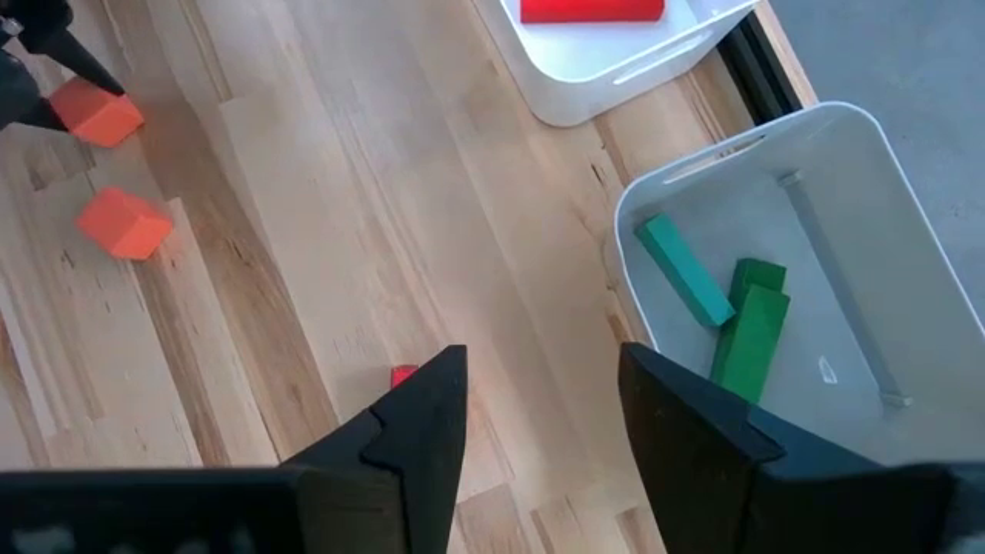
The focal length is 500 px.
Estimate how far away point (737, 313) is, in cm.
28.7
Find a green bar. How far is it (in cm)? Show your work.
Pixel: (696, 287)
Edges: (648, 222), (723, 324)
Apparent span = sqrt((723 - 648)^2 + (324 - 222)^2) = 127 px
Physical span: about 7.3 cm
Depth = focal length * physical span / apparent span = 500 * 7.3 / 127 = 28.7 cm
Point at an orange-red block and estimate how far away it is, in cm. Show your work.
Pixel: (120, 222)
Edges: (105, 248), (142, 200)
Apparent span = sqrt((142 - 105)^2 + (248 - 200)^2) = 61 px
Physical span: about 3.5 cm
Depth = focal length * physical span / apparent span = 500 * 3.5 / 61 = 28.7 cm
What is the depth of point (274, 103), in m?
0.33
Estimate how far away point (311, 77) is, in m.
0.33
